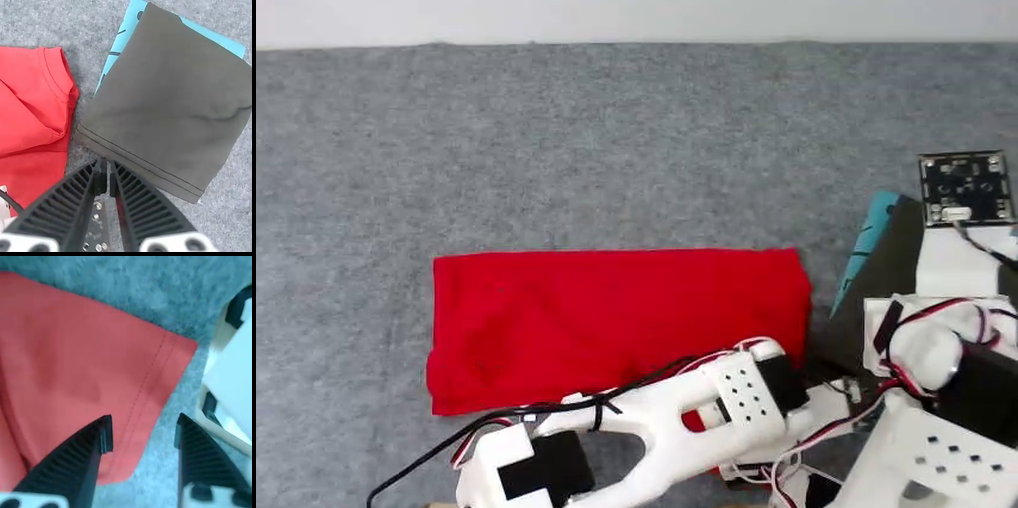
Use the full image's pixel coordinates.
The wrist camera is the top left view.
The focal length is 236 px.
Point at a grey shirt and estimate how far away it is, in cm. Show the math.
Location: (171, 115)
Opposite edges: (102, 71), (239, 134)
Apparent span = sqrt((239 - 102)^2 + (134 - 71)^2) = 151 px
Physical span: about 16.8 cm
Distance from the camera = focal length * physical span / apparent span = 236 * 16.8 / 151 = 26.3 cm
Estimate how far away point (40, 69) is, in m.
0.255
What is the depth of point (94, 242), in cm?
27.3
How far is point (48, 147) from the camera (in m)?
0.271
